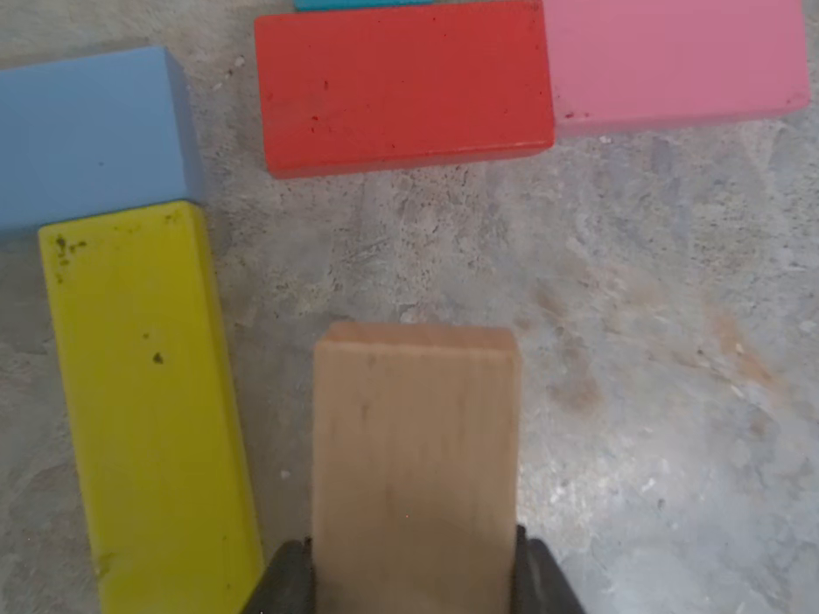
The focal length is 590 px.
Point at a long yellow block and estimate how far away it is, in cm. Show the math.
Location: (129, 266)
Edges: (79, 471), (241, 444)
Apparent span = sqrt((241 - 79)^2 + (471 - 444)^2) = 164 px
True span ≈ 2.9 cm
Depth = focal length * true span / apparent span = 590 * 2.9 / 164 = 10.4 cm
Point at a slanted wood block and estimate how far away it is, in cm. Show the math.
Location: (415, 390)
Edges: (312, 523), (515, 527)
Apparent span = sqrt((515 - 312)^2 + (527 - 523)^2) = 203 px
True span ≈ 2.7 cm
Depth = focal length * true span / apparent span = 590 * 2.7 / 203 = 7.8 cm
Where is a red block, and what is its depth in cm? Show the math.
Location: (391, 87)
Edges: (261, 98), (548, 75)
Apparent span = sqrt((548 - 261)^2 + (98 - 75)^2) = 288 px
True span ≈ 5.7 cm
Depth = focal length * true span / apparent span = 590 * 5.7 / 288 = 11.7 cm
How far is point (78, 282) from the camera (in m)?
0.108
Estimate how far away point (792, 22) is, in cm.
12.5
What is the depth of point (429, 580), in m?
0.079
